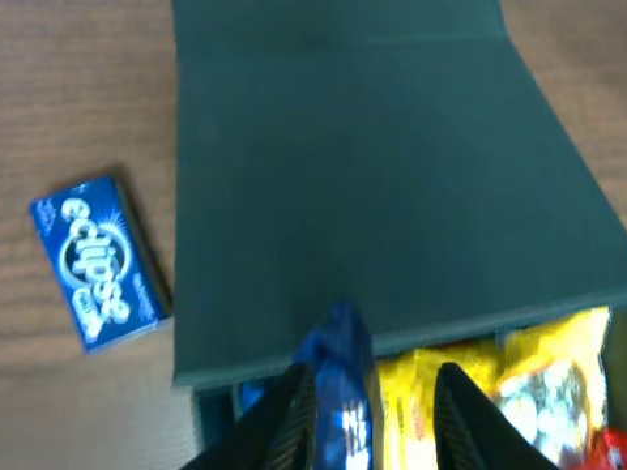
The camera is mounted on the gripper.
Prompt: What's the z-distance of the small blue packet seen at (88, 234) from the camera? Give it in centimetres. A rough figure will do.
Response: 20 cm.

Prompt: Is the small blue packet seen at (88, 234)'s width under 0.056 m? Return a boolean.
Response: True

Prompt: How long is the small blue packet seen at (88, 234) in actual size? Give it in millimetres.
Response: 75 mm.

